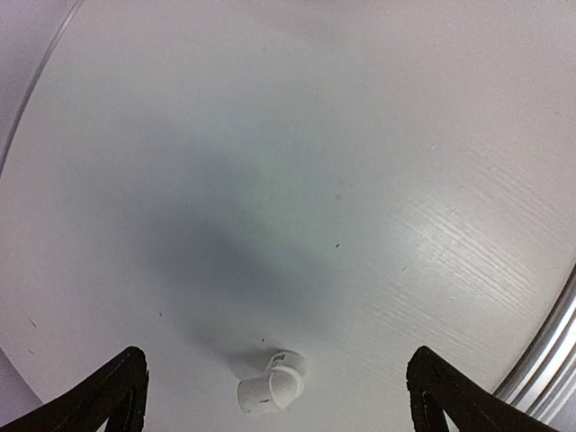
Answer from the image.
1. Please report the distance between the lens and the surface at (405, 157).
9.4 inches
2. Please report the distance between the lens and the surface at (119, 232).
11.6 inches
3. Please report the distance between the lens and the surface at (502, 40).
8.4 inches
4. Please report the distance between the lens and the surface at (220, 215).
10.6 inches
